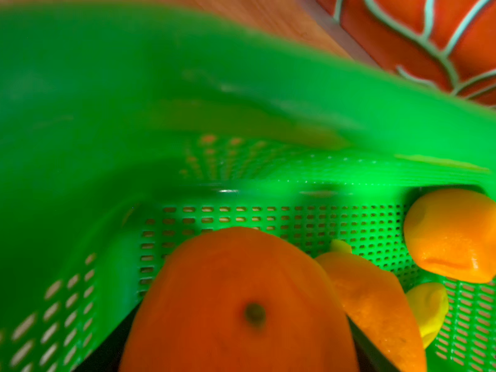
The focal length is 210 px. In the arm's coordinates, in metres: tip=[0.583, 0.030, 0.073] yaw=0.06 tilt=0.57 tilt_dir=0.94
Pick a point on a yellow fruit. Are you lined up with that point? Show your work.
Yellow fruit: at (455, 222)
Spot straight below the gripper: (207, 260)
Error right in the picture ≈ 0.181 m
Error up in the picture ≈ 0.016 m
Picture right, in the arm's axes = (cos(yaw), sin(yaw)) = (cos(0.06), sin(0.06)) = (0.998, 0.060)
Picture up, in the arm's axes = (-sin(yaw), cos(yaw)) = (-0.060, 0.998)
Move = error right × picture right + error up × picture up = 0.181 × (0.998, 0.060) + 0.016 × (-0.060, 0.998) = (0.180, 0.027) m
New position = tip + move = (0.583, 0.030) + (0.180, 0.027) = (0.763, 0.057) m
Length of the move = √(0.180² + 0.027²) = 0.182 m
Lined up (within 0.02 m)? 0.182 ≥ 0.02, so no
